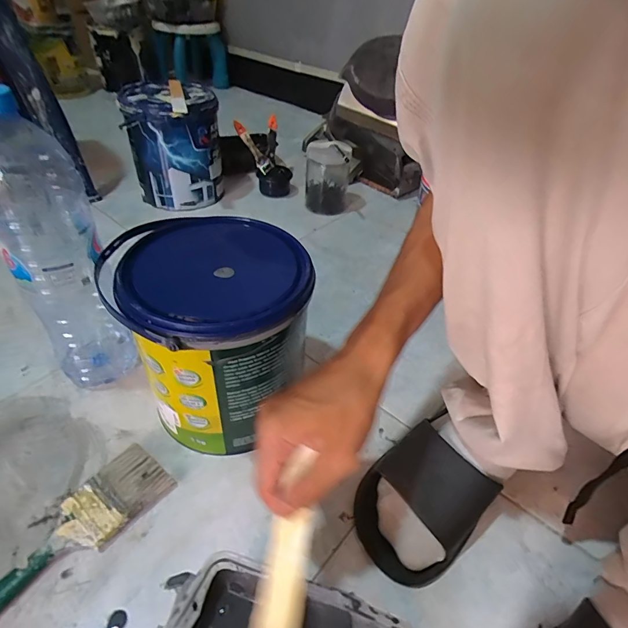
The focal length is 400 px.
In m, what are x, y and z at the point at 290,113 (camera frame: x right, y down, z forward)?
(-0.078, -0.668, 1.327)

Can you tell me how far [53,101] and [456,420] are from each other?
84.3 cm

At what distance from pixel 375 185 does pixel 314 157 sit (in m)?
0.228

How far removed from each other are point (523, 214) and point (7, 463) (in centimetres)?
51.8

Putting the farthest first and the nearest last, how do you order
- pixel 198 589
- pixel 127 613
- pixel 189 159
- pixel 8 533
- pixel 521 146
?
pixel 189 159 → pixel 8 533 → pixel 127 613 → pixel 198 589 → pixel 521 146

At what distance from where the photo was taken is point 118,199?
0.830 meters

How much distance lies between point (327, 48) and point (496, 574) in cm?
147.8

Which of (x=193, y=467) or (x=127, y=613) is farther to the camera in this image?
(x=193, y=467)

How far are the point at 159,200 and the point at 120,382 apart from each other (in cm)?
43.6

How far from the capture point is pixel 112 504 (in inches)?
15.02

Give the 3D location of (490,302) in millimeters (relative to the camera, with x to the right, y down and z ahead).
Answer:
(107, -7, 241)

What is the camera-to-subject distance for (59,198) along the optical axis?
404 millimetres

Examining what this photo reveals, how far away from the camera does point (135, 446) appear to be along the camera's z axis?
0.424 meters

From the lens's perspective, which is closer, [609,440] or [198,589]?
[198,589]

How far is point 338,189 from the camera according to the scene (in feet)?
2.837

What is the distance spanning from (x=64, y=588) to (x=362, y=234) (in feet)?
2.254

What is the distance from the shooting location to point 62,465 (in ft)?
1.368

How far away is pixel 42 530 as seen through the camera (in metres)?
0.373

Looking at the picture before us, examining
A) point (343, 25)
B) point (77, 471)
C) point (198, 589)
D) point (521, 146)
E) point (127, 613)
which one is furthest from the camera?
point (343, 25)

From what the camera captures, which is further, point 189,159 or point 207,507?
point 189,159

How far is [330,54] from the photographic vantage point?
1.344m

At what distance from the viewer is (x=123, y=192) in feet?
2.847

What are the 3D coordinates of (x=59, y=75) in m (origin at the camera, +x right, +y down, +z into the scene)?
(-0.778, -0.730, 1.219)
